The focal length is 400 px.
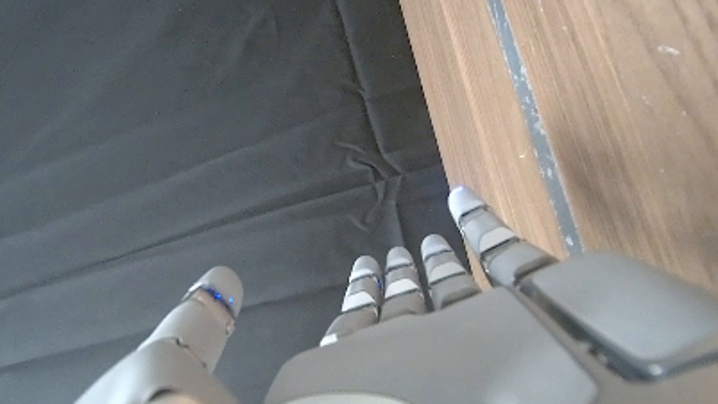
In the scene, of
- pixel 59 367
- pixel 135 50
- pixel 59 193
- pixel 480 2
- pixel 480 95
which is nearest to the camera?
pixel 480 2

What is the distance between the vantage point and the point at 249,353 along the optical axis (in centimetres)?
46.2

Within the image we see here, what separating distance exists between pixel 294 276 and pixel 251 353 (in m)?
0.10

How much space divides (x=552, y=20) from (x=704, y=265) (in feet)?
0.39

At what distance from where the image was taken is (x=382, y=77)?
1.778 ft

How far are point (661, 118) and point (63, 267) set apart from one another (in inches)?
24.99

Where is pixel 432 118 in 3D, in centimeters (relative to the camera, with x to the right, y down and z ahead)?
(9.0, -9.4, 50.6)

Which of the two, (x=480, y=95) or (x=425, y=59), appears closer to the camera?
(x=480, y=95)

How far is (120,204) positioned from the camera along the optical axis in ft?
1.74

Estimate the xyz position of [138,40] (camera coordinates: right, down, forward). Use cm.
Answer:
(-34.0, -22.8, 60.6)

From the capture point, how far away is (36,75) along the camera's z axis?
0.61m

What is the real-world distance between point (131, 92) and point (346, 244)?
1.279 feet

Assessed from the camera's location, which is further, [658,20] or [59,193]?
[59,193]

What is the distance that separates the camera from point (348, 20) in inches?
22.53

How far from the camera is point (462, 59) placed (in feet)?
1.12

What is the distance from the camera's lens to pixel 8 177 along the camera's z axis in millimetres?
564

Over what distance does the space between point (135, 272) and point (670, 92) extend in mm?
551

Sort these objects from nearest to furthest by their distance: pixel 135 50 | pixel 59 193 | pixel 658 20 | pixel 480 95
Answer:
pixel 658 20
pixel 480 95
pixel 59 193
pixel 135 50

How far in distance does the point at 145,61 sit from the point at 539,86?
1.885 feet

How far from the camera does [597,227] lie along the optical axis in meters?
0.20

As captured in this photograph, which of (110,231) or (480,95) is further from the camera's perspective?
(110,231)

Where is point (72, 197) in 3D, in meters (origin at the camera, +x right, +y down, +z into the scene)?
(-0.406, -0.005, 0.543)

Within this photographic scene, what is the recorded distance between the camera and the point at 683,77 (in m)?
0.13
